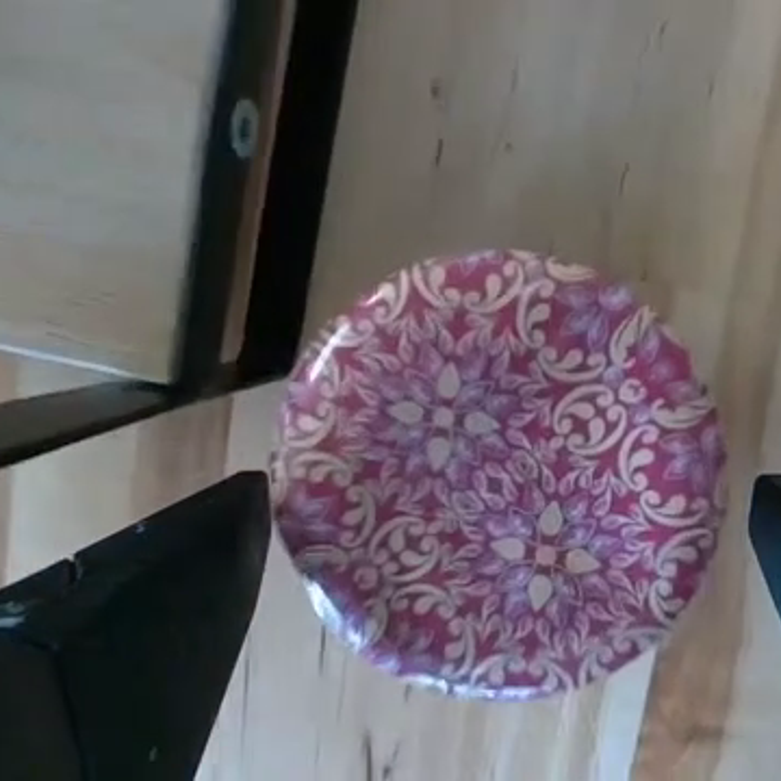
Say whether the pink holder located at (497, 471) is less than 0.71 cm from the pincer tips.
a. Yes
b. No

b.

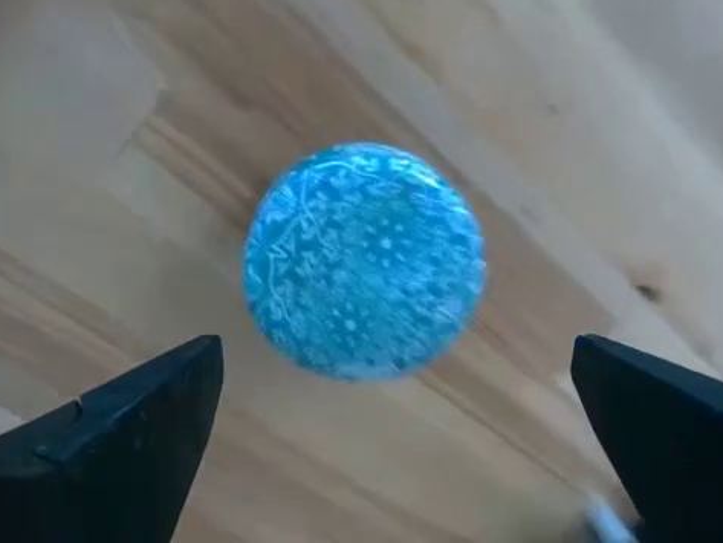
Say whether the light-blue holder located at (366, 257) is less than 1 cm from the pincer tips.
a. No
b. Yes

a.

